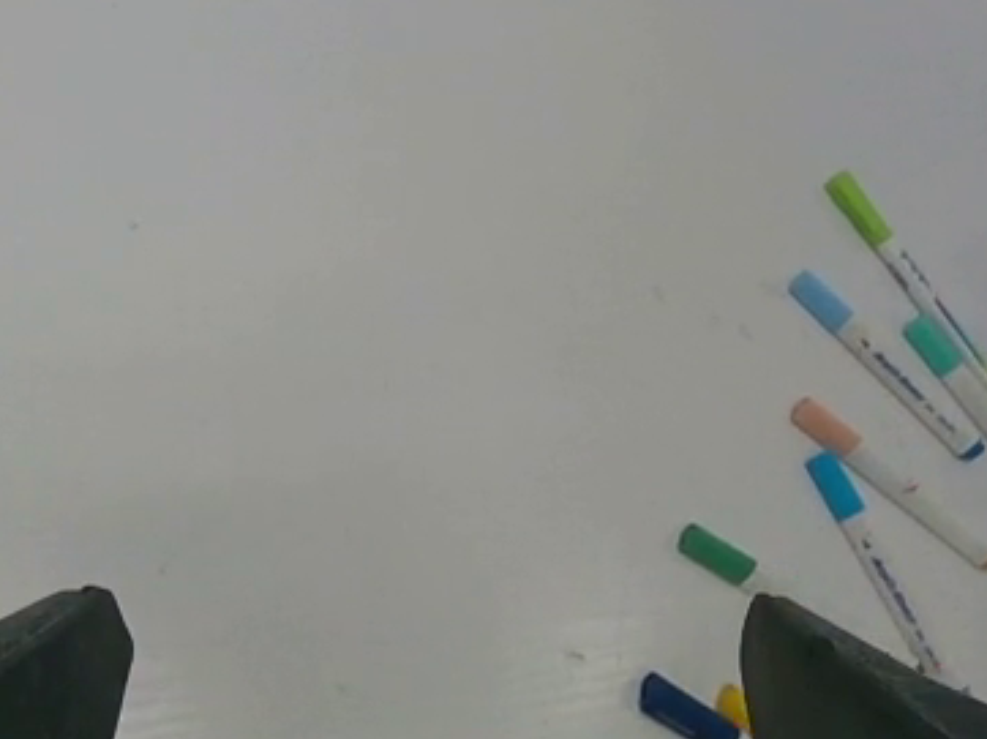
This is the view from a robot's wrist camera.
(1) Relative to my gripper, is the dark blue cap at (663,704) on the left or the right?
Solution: right
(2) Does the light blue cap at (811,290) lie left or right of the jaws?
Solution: right
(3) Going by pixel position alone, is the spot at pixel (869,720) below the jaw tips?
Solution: yes
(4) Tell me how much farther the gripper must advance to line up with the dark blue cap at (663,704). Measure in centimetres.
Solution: approx. 10.7 centimetres
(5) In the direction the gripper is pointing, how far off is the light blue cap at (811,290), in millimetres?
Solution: approx. 308 millimetres
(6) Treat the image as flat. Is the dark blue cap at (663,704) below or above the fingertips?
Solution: below
